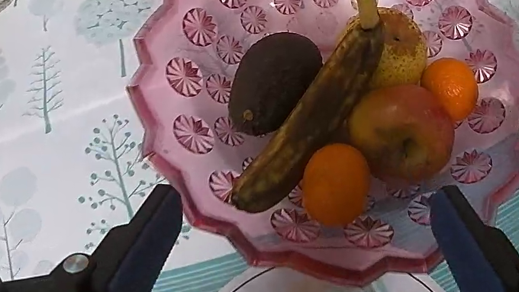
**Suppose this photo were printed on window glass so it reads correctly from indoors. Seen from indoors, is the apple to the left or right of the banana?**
Right

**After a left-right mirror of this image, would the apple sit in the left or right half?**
Left

